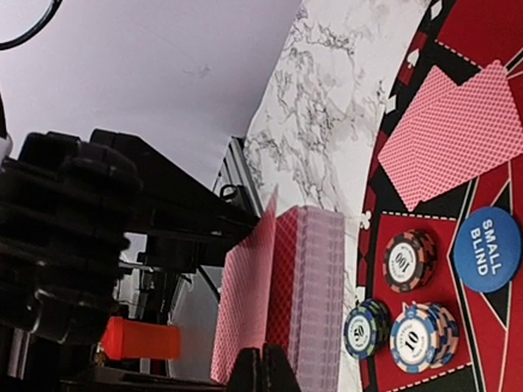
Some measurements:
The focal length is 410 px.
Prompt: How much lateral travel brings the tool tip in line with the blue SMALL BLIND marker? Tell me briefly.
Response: Close to 12.8 centimetres right.

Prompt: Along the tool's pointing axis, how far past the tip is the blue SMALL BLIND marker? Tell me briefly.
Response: 9.9 centimetres ahead.

